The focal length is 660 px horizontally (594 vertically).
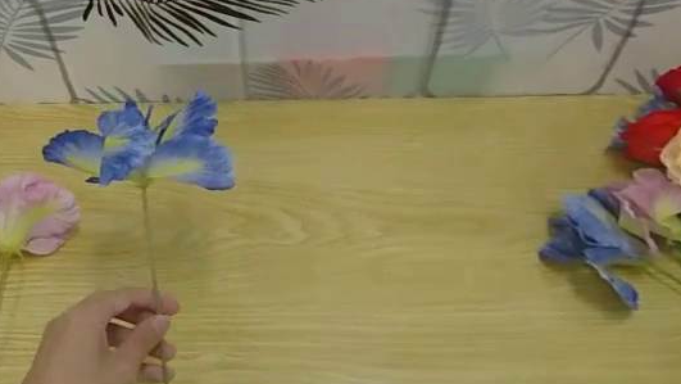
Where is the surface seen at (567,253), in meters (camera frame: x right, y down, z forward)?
(0.194, 0.055, 0.646)

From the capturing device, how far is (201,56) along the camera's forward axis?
26.11 inches

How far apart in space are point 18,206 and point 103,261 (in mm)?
97

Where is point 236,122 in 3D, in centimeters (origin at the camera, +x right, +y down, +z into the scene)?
(-11.6, -8.6, 73.4)

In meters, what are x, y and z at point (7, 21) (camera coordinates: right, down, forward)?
(-0.334, -0.187, 0.605)

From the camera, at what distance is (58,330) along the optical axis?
41.0cm

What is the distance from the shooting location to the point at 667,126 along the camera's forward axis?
67.4 cm

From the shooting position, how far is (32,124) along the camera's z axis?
0.73 metres

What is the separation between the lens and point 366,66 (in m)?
0.71

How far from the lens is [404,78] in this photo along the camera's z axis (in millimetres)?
729

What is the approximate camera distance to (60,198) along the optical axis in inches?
23.29

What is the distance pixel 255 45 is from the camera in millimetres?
659

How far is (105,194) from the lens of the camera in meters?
0.66
